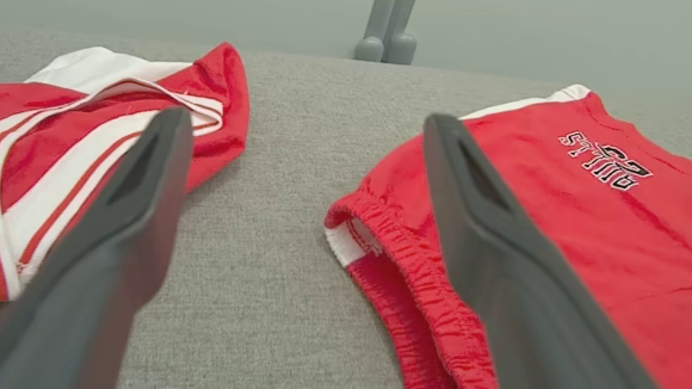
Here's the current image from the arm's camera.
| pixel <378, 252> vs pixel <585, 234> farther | pixel <585, 234> |
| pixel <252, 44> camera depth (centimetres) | 70.9 |
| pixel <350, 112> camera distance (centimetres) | 38.0 |
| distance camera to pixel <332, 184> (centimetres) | 31.9 |
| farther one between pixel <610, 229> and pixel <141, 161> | pixel <610, 229> |
